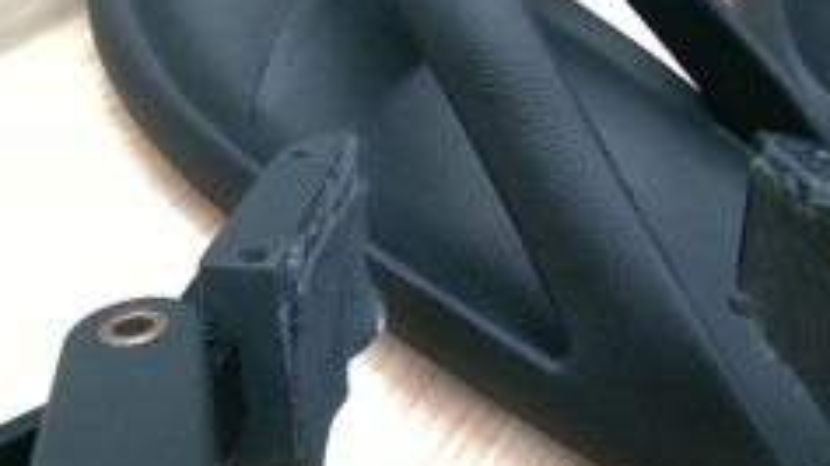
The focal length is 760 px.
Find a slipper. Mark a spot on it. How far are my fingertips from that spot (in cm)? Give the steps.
Where the fingertips would meet: pixel (544, 229), depth: about 11.4 cm
Slipper: pixel (313, 8), depth: about 20.3 cm
Ahead = object depth - fingertip depth = 20.3 - 11.4 = 8.9 cm
Right of the fingertips: about -5.4 cm
Down from the fingertips: about -5.3 cm
Distance = sqrt(ahead^2 + right^2 + down^2) = sqrt(8.9^2 + (-5.4)^2 + (-5.3)^2) = 11.7 cm
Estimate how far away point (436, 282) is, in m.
0.164
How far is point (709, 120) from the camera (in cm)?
20.9
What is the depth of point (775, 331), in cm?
9.9
